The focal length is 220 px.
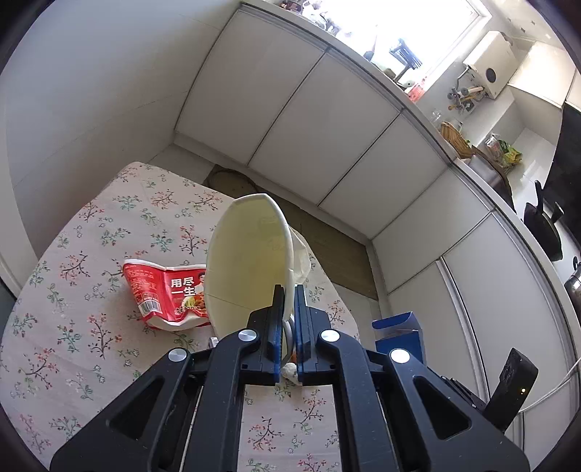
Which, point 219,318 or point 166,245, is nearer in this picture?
point 219,318

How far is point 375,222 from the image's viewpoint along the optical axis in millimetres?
1158

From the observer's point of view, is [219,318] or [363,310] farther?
[363,310]

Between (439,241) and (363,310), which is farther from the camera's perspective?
(363,310)

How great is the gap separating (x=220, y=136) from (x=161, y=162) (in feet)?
0.925

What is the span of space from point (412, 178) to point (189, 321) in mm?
1094

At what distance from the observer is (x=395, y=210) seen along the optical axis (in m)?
1.095

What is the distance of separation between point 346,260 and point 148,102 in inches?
42.78

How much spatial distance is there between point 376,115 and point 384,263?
0.712 metres

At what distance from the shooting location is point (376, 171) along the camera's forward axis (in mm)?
954

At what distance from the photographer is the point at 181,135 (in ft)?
2.885

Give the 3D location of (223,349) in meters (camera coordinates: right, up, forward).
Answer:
(-0.023, -0.038, 0.067)

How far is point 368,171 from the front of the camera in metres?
0.958

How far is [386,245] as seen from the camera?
1114 millimetres

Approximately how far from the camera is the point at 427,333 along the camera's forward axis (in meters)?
0.679

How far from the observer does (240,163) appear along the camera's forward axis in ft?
3.211

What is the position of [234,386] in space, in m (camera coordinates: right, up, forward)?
(-0.016, -0.042, 0.051)

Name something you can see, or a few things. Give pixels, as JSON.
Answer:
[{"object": "floral table", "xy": [90, 345]}, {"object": "crumpled white paper cup", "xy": [251, 261]}]
